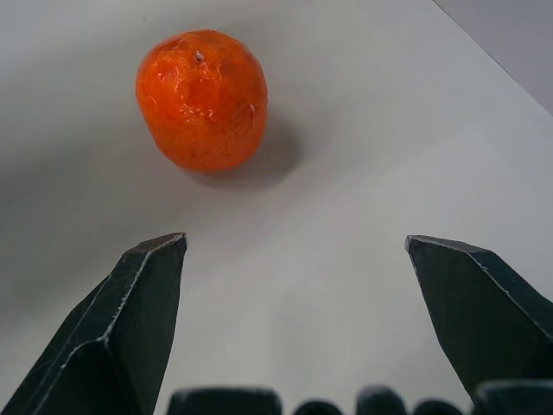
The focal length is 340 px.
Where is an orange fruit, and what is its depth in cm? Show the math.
Location: (203, 98)
Opposite edges: (179, 35), (233, 168)
Span in pixels = √((233 - 179)² + (168 - 35)²) = 144 px
Real span ≈ 6.8 cm
Distance = focal length · real span / span in pixels = 340 · 6.8 / 144 = 16.1 cm
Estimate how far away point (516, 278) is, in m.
0.07
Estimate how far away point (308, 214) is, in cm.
20.5
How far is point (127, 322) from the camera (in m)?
0.06
